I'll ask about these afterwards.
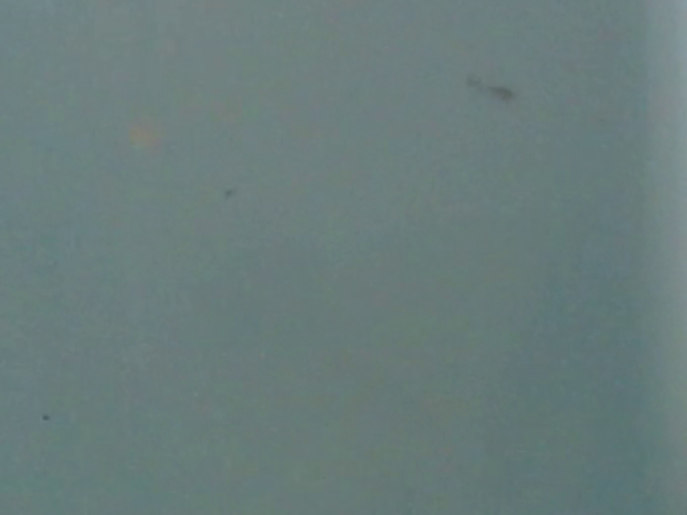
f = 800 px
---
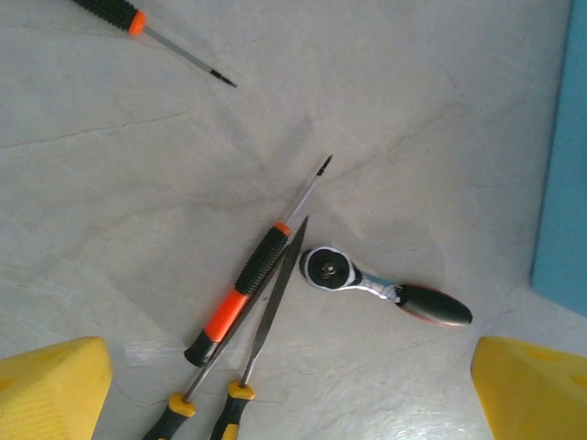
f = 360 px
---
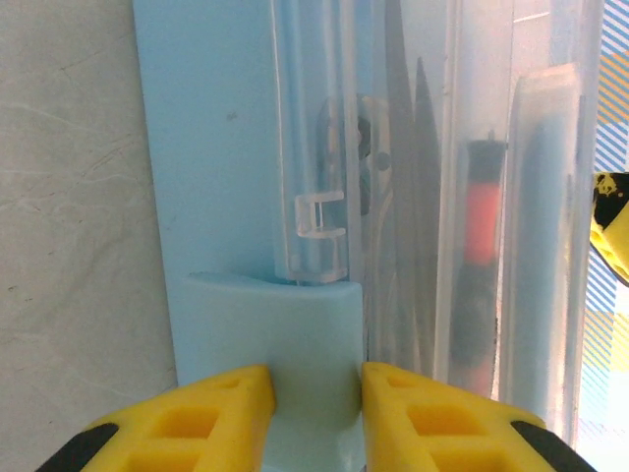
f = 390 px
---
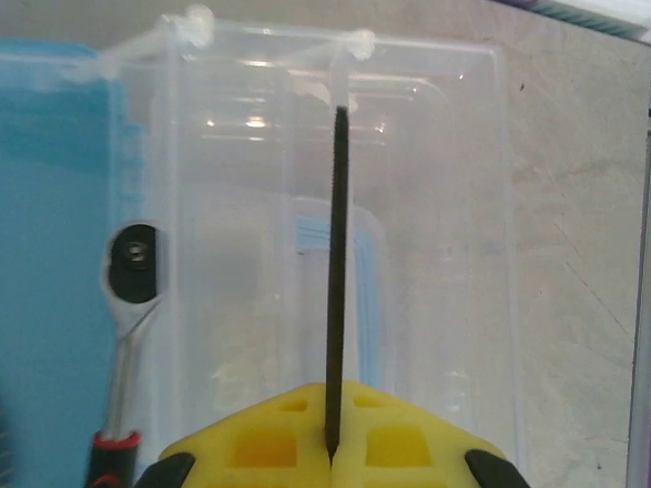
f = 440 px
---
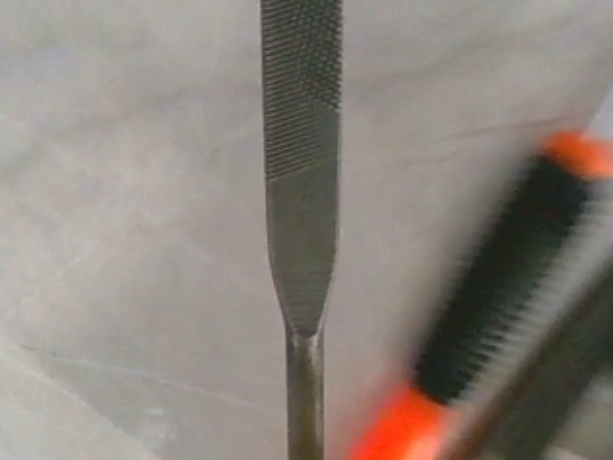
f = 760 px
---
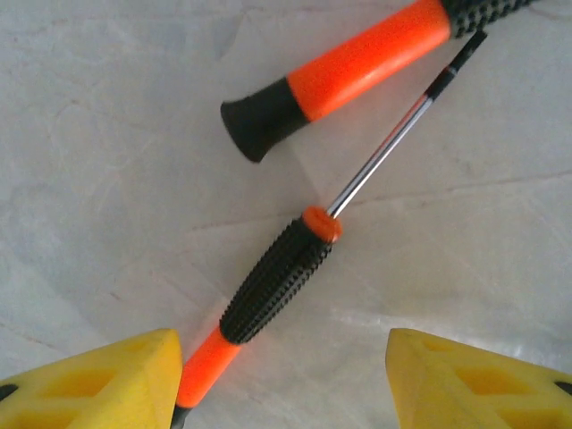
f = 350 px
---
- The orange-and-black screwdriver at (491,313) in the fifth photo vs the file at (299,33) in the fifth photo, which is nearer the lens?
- The file.
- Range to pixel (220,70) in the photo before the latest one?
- Approx. 4.7 inches.
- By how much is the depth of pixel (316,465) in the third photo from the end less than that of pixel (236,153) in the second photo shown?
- 5.4 inches.
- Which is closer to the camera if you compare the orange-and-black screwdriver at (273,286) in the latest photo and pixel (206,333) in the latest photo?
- The orange-and-black screwdriver at (273,286) in the latest photo.
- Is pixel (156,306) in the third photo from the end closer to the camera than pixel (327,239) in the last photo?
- No.
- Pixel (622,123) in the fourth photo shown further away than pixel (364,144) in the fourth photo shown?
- Yes.
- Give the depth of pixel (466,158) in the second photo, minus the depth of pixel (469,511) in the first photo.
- 5.5 inches.
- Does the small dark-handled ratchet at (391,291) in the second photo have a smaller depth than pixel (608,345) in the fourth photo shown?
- Yes.
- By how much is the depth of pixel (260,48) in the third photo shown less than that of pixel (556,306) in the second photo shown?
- 9.1 inches.
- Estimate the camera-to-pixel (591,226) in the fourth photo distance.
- Approx. 12.8 inches.
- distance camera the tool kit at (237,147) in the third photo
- Approx. 4.2 inches.
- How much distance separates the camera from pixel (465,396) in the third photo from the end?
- Approx. 11.5 inches.
